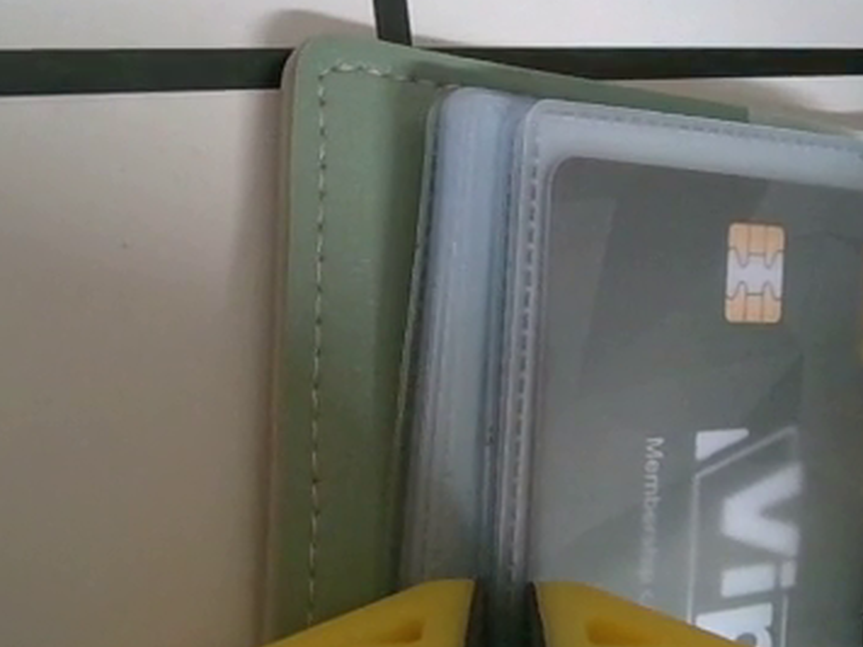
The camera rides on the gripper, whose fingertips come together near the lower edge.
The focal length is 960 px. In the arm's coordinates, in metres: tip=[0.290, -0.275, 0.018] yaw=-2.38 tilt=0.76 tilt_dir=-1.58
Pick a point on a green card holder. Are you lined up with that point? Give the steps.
Green card holder: at (350, 369)
Spot straight below the gripper: (506, 626)
Gap right in the image: about -0.014 m
Gap up in the image: about 0.024 m
Image right, in the arm's axes = (cos(yaw), sin(yaw)) = (cos(-2.38), sin(-2.38)) = (-0.724, -0.690)
Image up, in the arm's axes = (-sin(yaw), cos(yaw)) = (0.690, -0.724)
Move = gap right * image right + gap up * image up = -0.014 * (-0.724, -0.690) + 0.024 * (0.690, -0.724) = (0.027, -0.008) m
New position = tip + move = (0.290, -0.275) + (0.027, -0.008) = (0.317, -0.283) m
Length of the move = sqrt(0.027^2 + (-0.008)^2) = 0.028 m
Lined up (within 0.02 m)? 0.028 >= 0.02, so no
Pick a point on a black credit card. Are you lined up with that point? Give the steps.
Black credit card: at (692, 415)
Spot straight below the gripper: (506, 626)
Gap right in the image: about 0.022 m
Gap up in the image: about 0.019 m
Image right, in the arm's axes = (cos(yaw), sin(yaw)) = (cos(-2.38), sin(-2.38)) = (-0.724, -0.690)
Image up, in the arm's axes = (-sin(yaw), cos(yaw)) = (0.690, -0.724)
Move = gap right * image right + gap up * image up = 0.022 * (-0.724, -0.690) + 0.019 * (0.690, -0.724) = (-0.003, -0.029) m
New position = tip + move = (0.290, -0.275) + (-0.003, -0.029) = (0.287, -0.304) m
Length of the move = sqrt((-0.003)^2 + (-0.029)^2) = 0.029 m
Lined up (within 0.02 m)? 0.029 >= 0.02, so no
